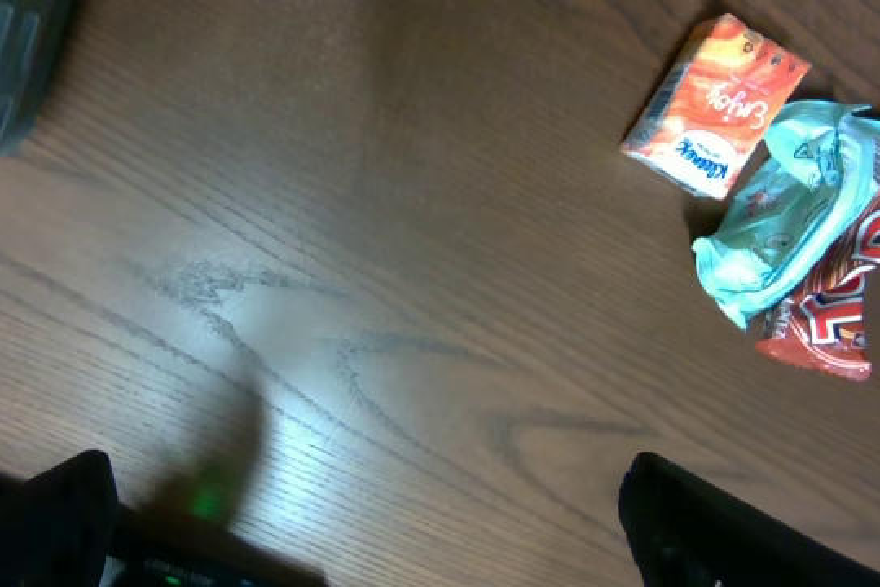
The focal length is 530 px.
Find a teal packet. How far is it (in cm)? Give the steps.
Position in the image: (814, 186)
Edge pixels: (750, 181), (835, 237)
Size in pixels = √((835 − 750)² + (237 − 181)²) = 102 px
Actual size ≈ 5.0 cm
Distance = focal length × actual size ÷ size in pixels = 530 × 5.0 ÷ 102 = 26.0 cm
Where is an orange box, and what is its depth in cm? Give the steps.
Position in the image: (734, 75)
Edge pixels: (666, 77), (762, 136)
Size in pixels = √((762 − 666)² + (136 − 77)²) = 113 px
Actual size ≈ 5.4 cm
Distance = focal length × actual size ÷ size in pixels = 530 × 5.4 ÷ 113 = 25.3 cm
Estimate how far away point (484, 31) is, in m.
0.271
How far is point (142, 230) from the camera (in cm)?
29.5
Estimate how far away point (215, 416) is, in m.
0.329
